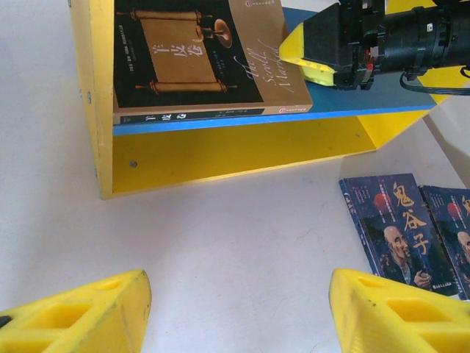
Under 20 centimetres from my fingertips to the blue board at pixel x=385, y=97?
=> nope
How far away along the pointing direction is the brown-covered book from the gripper fingertips?
=> 23.6 centimetres
In the end effector frame, what up/down move lines me up with the brown-covered book?
=> up 5.3 centimetres
